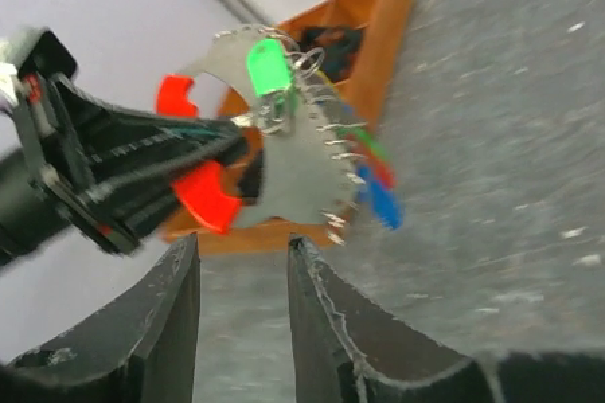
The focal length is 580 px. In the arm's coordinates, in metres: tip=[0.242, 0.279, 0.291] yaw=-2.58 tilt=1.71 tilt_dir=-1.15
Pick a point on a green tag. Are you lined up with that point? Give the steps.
Green tag: at (270, 71)
Going straight down, the gripper lands: below the picture
Error right in the picture ≈ -0.026 m
Error up in the picture ≈ 0.183 m
Picture right, in the arm's axes = (cos(yaw), sin(yaw)) = (cos(-2.58), sin(-2.58)) = (-0.846, -0.533)
Picture up, in the arm's axes = (-sin(yaw), cos(yaw)) = (0.533, -0.846)
Move = error right · picture right + error up · picture up = -0.026 · (-0.846, -0.533) + 0.183 · (0.533, -0.846) = (0.120, -0.141) m
Goal = tip + move = (0.242, 0.279) + (0.120, -0.141) = (0.362, 0.138) m
Distance to move = √(0.120² + (-0.141)²) = 0.185 m
Lined up (within 0.02 m)? 0.185 ≥ 0.02, so no
